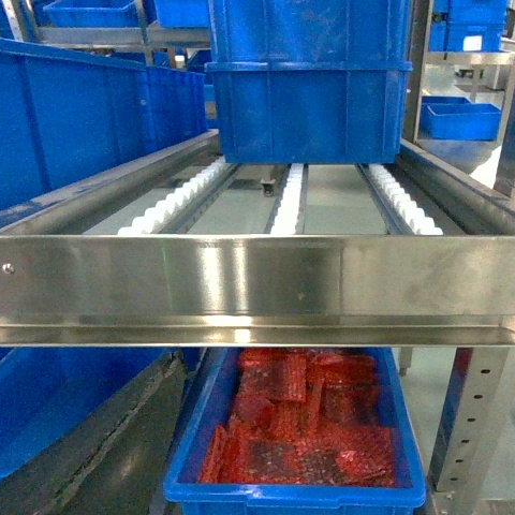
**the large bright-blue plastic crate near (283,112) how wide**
16.4 centimeters

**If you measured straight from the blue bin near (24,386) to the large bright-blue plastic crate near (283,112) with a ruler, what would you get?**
75.7 centimeters

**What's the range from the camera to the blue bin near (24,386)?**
87.7 centimeters

